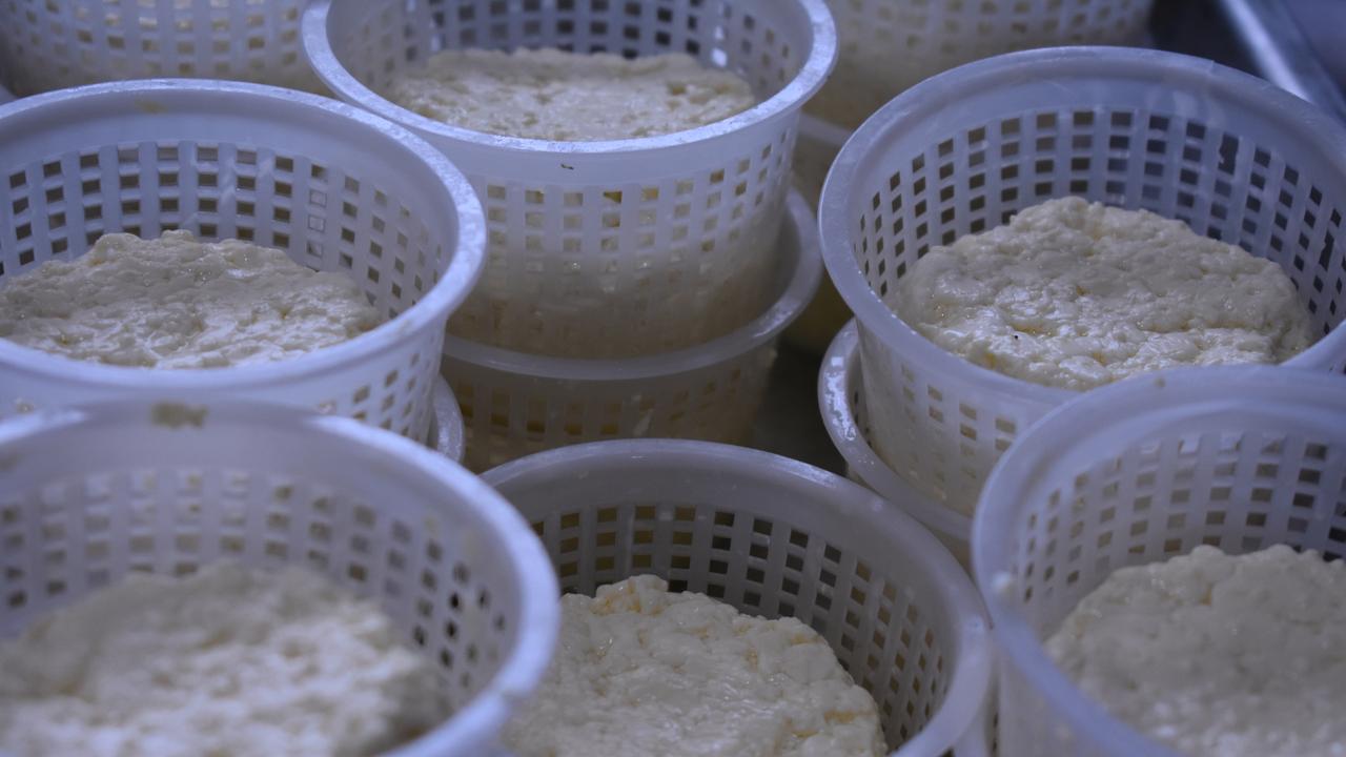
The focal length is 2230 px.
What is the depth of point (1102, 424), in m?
0.504
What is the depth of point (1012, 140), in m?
0.627
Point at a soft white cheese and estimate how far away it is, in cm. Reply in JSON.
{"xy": [1099, 300], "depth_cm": 59.1}
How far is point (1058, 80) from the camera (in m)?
0.620
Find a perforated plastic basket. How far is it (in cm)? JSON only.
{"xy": [631, 386], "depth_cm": 61.8}
